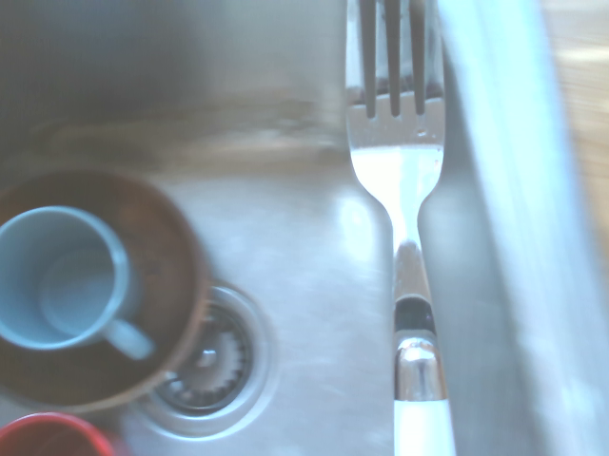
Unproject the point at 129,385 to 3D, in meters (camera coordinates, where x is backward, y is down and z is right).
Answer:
(-0.393, 0.110, -0.119)

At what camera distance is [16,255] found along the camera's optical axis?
14.93 inches

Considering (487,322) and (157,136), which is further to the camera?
(157,136)

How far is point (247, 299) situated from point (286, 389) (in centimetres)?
7.3

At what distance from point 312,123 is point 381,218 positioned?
0.094 metres

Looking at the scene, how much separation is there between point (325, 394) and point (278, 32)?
0.260 meters

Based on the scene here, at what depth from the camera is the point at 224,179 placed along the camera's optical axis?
461mm

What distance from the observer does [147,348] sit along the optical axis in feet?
1.224

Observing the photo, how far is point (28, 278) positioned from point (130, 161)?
0.394 feet

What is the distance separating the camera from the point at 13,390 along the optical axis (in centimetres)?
37.1

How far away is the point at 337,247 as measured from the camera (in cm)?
44.8

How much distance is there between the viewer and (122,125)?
1.542 feet

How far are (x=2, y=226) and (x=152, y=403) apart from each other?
0.166 m

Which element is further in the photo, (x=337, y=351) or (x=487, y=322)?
(x=337, y=351)

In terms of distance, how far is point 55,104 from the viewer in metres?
0.443

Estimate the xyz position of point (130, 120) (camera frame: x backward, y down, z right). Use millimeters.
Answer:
(-470, -83, -142)

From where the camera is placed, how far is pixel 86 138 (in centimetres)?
46.8

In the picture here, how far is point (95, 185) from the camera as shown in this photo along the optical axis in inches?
16.49

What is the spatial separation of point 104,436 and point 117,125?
9.51 inches

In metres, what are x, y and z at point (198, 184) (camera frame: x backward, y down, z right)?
(-0.460, -0.030, -0.085)
